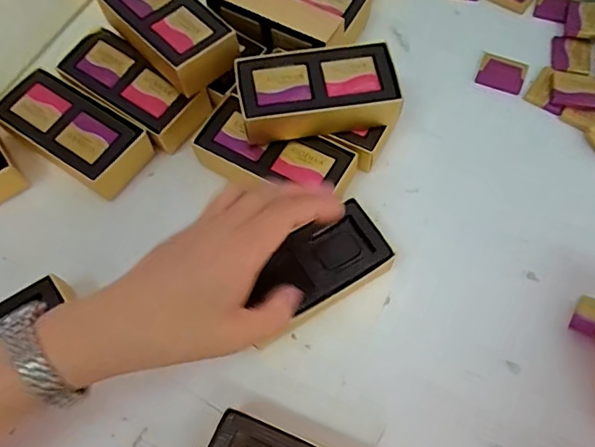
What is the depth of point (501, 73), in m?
0.432
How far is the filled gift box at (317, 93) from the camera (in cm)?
37.0
